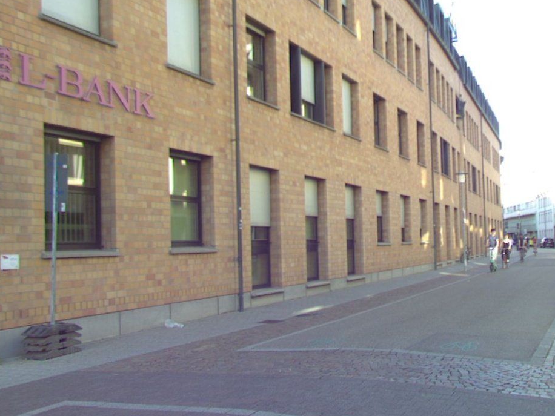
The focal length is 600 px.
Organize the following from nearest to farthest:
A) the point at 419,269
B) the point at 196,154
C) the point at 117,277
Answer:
the point at 117,277
the point at 196,154
the point at 419,269

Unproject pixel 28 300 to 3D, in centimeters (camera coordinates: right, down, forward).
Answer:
(-375, 137, 978)

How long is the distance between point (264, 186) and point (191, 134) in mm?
3581

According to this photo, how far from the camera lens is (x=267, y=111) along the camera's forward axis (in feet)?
53.6

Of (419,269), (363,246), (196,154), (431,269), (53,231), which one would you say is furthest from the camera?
(431,269)

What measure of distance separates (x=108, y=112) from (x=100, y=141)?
1.86 feet

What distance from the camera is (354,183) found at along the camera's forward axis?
21.4 metres

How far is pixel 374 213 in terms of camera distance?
75.3 ft

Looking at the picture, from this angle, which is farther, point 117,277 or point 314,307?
point 314,307

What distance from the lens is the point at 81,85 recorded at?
1093 cm

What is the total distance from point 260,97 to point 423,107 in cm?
1543

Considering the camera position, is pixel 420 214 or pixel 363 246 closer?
pixel 363 246

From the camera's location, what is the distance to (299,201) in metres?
17.7

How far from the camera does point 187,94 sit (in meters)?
13.4

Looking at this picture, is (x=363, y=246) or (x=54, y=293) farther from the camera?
(x=363, y=246)

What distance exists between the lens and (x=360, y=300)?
53.0 feet

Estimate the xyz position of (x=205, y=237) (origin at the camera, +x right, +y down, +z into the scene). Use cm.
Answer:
(-161, 65, 1412)

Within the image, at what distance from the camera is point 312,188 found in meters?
19.1

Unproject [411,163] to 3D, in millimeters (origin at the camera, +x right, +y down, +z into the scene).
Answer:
(6240, -2016, 27594)

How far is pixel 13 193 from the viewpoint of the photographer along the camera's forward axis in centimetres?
969

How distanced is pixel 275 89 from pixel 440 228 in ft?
60.1

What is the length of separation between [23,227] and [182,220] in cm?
457

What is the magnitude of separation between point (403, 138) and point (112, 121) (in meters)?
18.1
